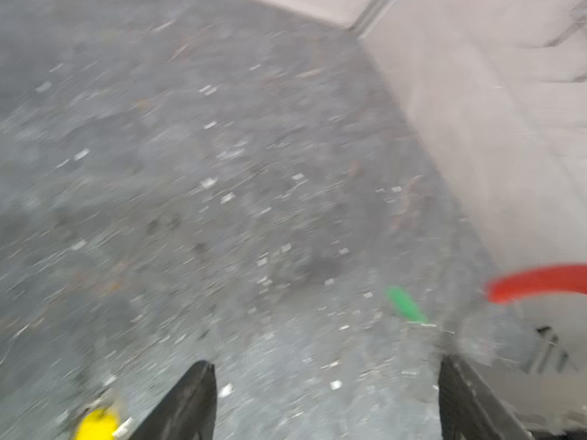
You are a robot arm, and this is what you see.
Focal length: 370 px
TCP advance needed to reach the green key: 0.294 meters
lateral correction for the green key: Right
